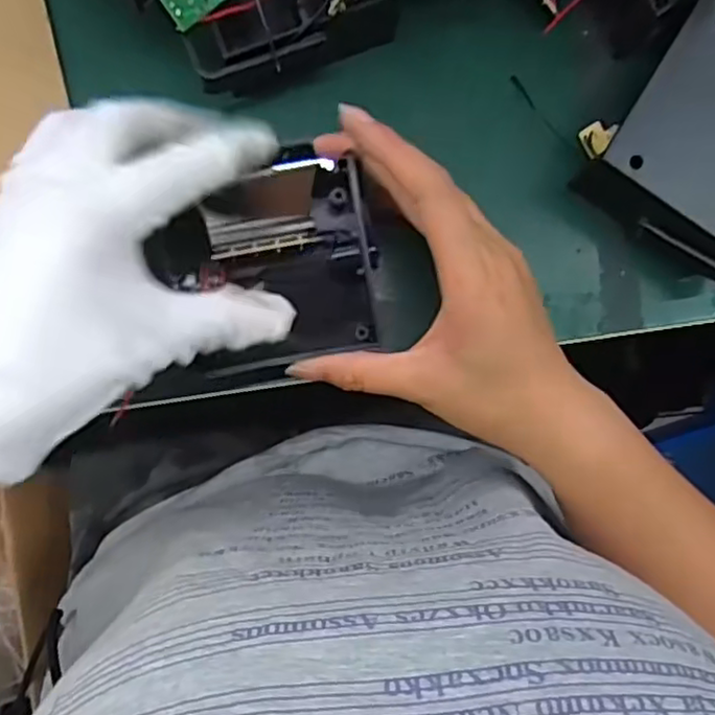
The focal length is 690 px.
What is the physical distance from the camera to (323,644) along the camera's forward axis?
213mm

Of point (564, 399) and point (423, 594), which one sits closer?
point (423, 594)

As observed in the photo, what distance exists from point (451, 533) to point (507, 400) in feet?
0.20

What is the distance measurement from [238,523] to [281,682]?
127 millimetres

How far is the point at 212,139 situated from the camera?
0.26 m

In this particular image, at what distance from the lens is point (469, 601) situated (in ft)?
0.74

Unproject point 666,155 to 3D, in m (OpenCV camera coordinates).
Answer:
(0.137, -0.087, 0.318)

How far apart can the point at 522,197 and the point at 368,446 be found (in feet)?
0.65

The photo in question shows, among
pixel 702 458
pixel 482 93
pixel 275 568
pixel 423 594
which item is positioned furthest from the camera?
pixel 702 458

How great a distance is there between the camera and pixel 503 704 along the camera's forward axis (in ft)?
0.64

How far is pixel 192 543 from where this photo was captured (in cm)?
29.4

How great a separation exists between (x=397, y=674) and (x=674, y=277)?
257 millimetres

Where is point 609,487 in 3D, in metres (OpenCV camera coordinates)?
(0.113, 0.059, 0.302)

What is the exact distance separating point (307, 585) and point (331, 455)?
0.23 m

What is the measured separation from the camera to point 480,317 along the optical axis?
10.82 inches

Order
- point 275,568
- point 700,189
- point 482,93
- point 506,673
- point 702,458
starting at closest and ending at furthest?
point 506,673
point 275,568
point 700,189
point 482,93
point 702,458

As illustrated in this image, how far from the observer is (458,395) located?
29.2 centimetres

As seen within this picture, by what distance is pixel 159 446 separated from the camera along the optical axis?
1.584 ft

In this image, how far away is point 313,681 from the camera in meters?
0.20

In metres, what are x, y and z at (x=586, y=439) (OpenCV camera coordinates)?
(0.099, 0.036, 0.292)

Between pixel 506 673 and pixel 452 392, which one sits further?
pixel 452 392

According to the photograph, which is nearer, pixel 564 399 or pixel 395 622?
pixel 395 622

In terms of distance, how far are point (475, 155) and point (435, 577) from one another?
21.5 cm
